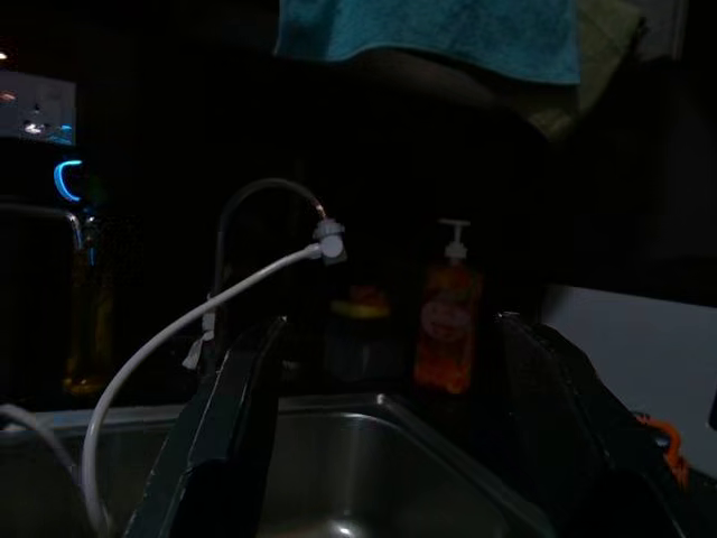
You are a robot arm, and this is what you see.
**Is the spot at pixel (433,462) nearer the camera than the spot at pixel (586,298) is? (yes/no)**
Yes.

**Estimate the camera's range to the spot at pixel (397,359). Answer in a sentence.**
From the lens, the spot at pixel (397,359) is about 77.3 centimetres away.

**Work out which of the spot at pixel (607,418) and the spot at pixel (510,365) is closer to the camera. Answer in a sentence.**
Between the spot at pixel (607,418) and the spot at pixel (510,365), the lens is nearest to the spot at pixel (607,418).

**Would you say the spot at pixel (189,344) or the spot at pixel (573,386) is farther from the camera? Answer in a sentence.**
Between the spot at pixel (189,344) and the spot at pixel (573,386), the one lying at greater depth is the spot at pixel (189,344).

**how far is the spot at pixel (586,298) from the spot at pixel (397,359) in real life
Answer in a sentence.**
As the crow flies, the spot at pixel (397,359) to the spot at pixel (586,298) is 32.3 centimetres.

**how far apart the spot at pixel (573,386) and the spot at pixel (510,365)
Answer in a sentence.**
The spot at pixel (573,386) and the spot at pixel (510,365) are 2.0 centimetres apart.

